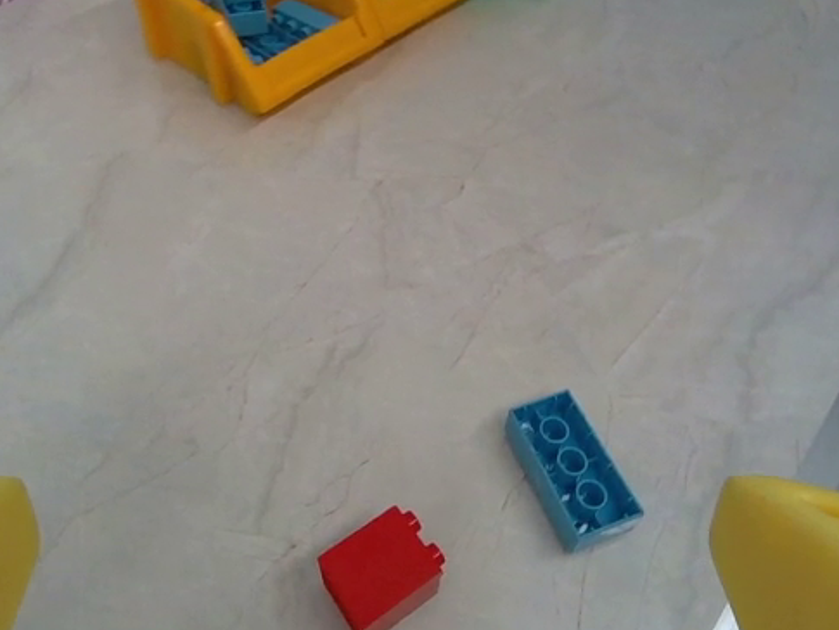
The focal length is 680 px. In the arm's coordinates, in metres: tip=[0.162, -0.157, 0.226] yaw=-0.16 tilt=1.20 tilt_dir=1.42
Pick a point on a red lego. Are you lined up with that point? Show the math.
Red lego: at (383, 570)
Spot straight below the gripper: below the picture
Gap right in the picture ≈ 0.000 m
Gap up in the picture ≈ 0.052 m
Picture right, in the arm's axes = (cos(yaw), sin(yaw)) = (cos(-0.16), sin(-0.16)) = (0.987, -0.159)
Picture up, in the arm's axes = (-sin(yaw), cos(yaw)) = (0.159, 0.987)
Move = gap right × picture right + gap up × picture up = 0.000 × (0.987, -0.159) + 0.052 × (0.159, 0.987) = (0.008, 0.051) m
Goal = tip + move = (0.162, -0.157) + (0.008, 0.051) = (0.170, -0.106) m
Length of the move = √(0.008² + 0.051²) = 0.052 m
Lined up (within 0.02 m)? 0.052 ≥ 0.02, so no
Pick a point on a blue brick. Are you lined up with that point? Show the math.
Blue brick: at (590, 506)
Spot straight below the gripper: below the picture
Gap right in the picture ≈ 0.088 m
Gap up in the picture ≈ 0.078 m
Picture right, in the arm's axes = (cos(yaw), sin(yaw)) = (cos(-0.16), sin(-0.16)) = (0.987, -0.159)
Picture up, in the arm's axes = (-sin(yaw), cos(yaw)) = (0.159, 0.987)
Move = gap right × picture right + gap up × picture up = 0.088 × (0.987, -0.159) + 0.078 × (0.159, 0.987) = (0.099, 0.063) m
Goal = tip + move = (0.162, -0.157) + (0.099, 0.063) = (0.261, -0.094) m
Length of the move = √(0.099² + 0.063²) = 0.117 m
Lined up (within 0.02 m)? 0.117 ≥ 0.02, so no
